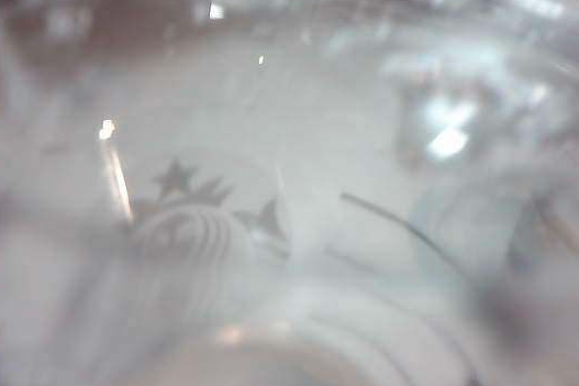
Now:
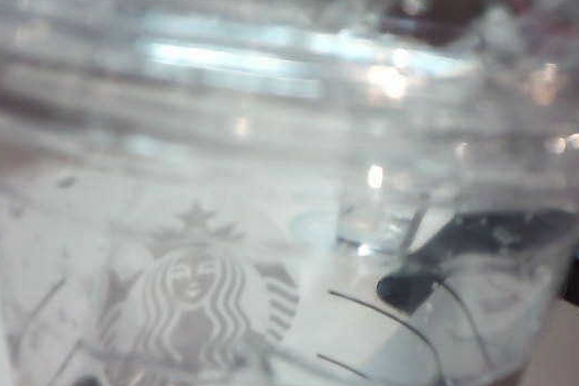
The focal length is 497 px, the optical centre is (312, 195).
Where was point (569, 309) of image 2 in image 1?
out of view
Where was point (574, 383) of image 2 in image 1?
out of view
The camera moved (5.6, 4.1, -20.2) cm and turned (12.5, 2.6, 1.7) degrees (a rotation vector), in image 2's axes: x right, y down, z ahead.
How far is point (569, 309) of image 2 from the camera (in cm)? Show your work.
In image 1: out of view, so can't triangulate
Depth by eye ≈ 34.2 cm
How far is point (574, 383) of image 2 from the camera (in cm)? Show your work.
In image 1: out of view, so can't triangulate
Depth by eye ≈ 27.1 cm
